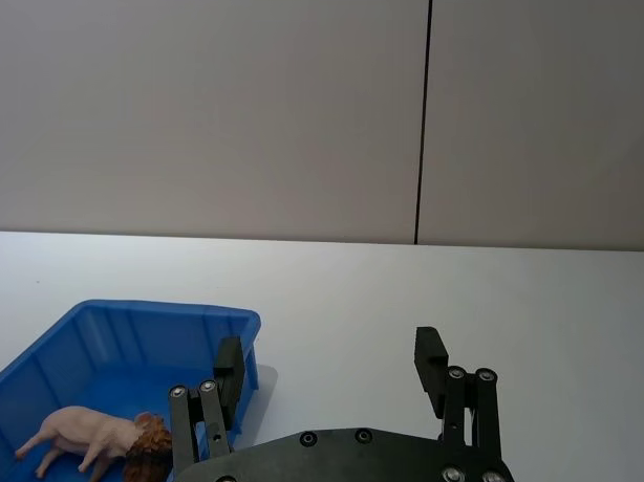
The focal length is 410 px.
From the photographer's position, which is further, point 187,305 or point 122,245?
point 122,245

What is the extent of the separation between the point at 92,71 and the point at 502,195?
1.886ft

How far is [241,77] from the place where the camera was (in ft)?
1.732

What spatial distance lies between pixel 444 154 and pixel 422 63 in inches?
4.58

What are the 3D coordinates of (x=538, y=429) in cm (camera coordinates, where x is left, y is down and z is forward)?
(-17.1, 14.9, 32.7)

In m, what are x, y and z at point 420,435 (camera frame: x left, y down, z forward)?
(-0.077, 0.154, 0.327)

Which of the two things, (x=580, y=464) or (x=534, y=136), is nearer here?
(x=580, y=464)

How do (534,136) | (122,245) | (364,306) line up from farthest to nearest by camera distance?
1. (122,245)
2. (534,136)
3. (364,306)

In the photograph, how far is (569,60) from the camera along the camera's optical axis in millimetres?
462

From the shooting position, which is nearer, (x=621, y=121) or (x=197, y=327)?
(x=197, y=327)

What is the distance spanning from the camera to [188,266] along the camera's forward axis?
22.35 inches

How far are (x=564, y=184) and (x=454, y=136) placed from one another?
0.155 m

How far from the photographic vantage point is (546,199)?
1.774ft

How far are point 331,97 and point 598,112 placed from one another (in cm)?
31.5

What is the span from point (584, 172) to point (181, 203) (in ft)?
1.820

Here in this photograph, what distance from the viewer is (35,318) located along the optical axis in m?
0.478

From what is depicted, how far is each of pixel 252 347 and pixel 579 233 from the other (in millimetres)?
470

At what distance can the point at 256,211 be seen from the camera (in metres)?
0.617

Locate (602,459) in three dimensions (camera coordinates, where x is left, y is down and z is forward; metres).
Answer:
(-0.205, 0.160, 0.303)

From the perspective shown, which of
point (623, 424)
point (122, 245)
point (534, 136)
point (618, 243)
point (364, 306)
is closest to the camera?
point (623, 424)

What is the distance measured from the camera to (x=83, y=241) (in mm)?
643

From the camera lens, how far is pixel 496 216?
564 millimetres

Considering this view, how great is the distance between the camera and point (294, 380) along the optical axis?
0.385m
